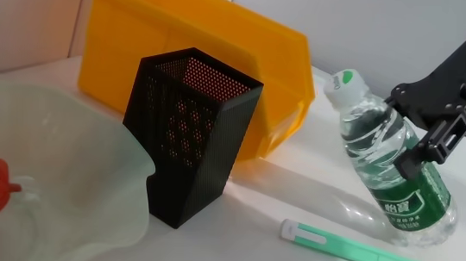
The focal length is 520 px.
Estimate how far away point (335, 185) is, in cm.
53.8
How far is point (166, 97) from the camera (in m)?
0.37
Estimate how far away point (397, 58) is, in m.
0.89
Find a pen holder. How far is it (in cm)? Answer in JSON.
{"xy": [191, 127], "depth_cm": 36.3}
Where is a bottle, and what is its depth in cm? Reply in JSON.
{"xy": [387, 164], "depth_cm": 41.6}
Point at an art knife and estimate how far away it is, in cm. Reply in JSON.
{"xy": [354, 251], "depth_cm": 42.5}
